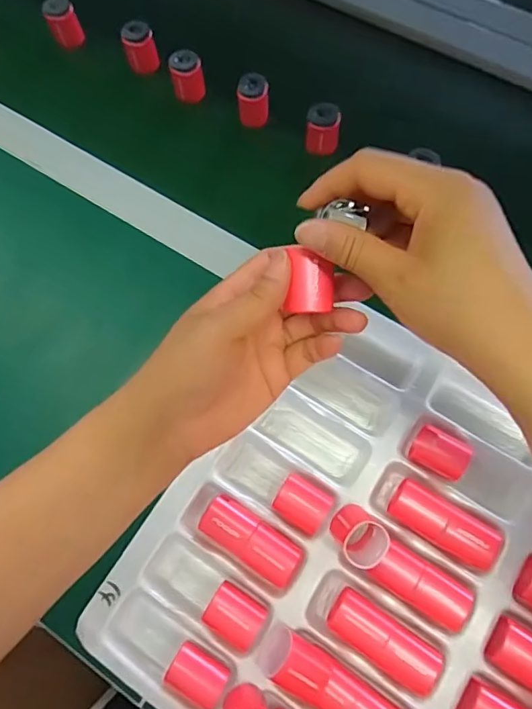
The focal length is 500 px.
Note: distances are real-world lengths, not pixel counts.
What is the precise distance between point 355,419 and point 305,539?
101 mm

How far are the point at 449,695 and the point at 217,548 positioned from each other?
17.6 cm

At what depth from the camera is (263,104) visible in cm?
49.2

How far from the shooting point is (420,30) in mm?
694

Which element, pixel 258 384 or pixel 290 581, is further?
pixel 290 581

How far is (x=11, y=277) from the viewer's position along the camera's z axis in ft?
2.159

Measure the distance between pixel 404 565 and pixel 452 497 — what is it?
61 millimetres

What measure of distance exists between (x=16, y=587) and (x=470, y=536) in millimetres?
285

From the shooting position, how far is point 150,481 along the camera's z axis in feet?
0.935

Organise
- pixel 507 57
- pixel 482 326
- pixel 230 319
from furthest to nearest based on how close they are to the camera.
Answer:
pixel 507 57 > pixel 230 319 > pixel 482 326

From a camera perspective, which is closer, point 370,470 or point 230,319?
point 230,319

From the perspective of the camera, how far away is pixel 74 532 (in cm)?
28.2

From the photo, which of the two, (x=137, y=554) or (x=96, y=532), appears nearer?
(x=96, y=532)

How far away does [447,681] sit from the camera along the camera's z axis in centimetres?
33.0

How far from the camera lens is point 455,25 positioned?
68.6cm

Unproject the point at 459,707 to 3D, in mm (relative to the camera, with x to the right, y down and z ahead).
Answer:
(124, 227, 327)

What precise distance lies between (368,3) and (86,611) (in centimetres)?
76.5

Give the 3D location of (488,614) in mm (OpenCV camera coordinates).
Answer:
(149, 175, 341)

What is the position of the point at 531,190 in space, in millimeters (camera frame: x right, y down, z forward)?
(453, -280, 859)

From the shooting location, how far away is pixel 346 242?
0.248 metres

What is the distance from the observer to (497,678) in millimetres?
328

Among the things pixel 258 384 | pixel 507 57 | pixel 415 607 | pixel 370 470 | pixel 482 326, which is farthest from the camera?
pixel 507 57

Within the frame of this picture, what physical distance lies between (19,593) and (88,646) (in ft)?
0.306
